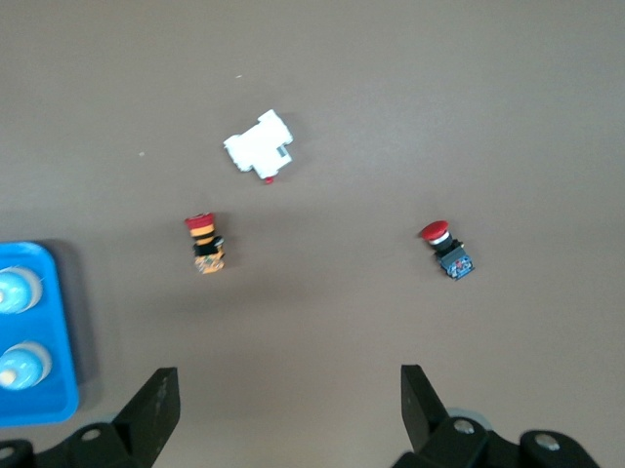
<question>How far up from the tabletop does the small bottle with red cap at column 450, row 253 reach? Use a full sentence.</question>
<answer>The small bottle with red cap at column 450, row 253 rises 29 millimeters from the tabletop.</answer>
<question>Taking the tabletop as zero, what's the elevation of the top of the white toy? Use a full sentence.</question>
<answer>Measured up from the tabletop, the highest point of the white toy is at 34 millimeters.</answer>
